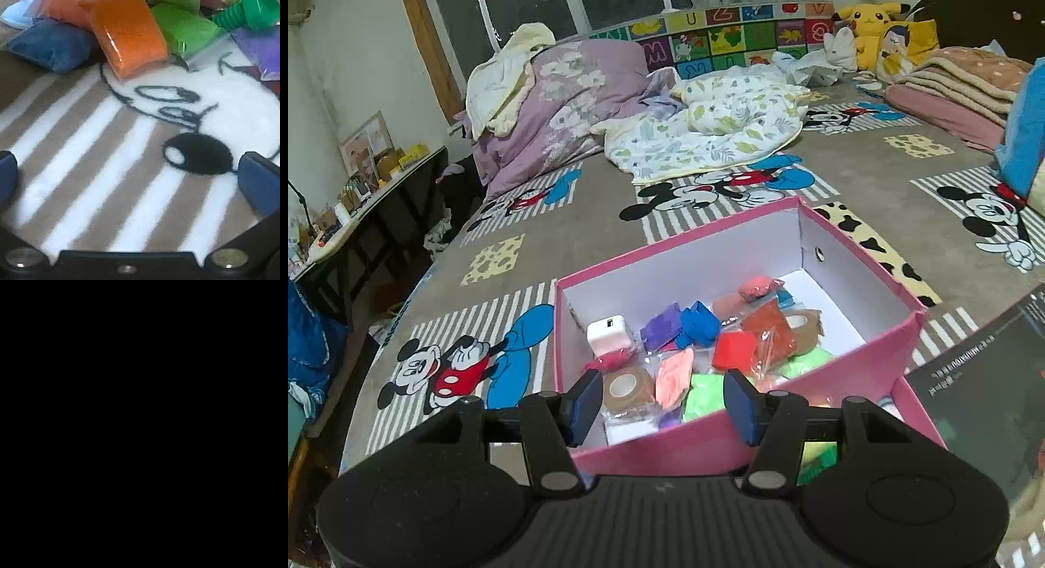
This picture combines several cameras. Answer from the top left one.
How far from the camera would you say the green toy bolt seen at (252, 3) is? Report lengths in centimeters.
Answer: 19.4 cm
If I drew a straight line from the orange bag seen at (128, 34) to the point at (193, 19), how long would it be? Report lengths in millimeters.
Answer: 51 mm
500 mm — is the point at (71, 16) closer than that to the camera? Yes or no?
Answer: Yes
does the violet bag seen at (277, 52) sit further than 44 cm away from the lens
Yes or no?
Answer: No
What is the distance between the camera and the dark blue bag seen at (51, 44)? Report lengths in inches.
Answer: 7.9 in
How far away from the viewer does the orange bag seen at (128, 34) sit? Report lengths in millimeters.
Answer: 196 mm
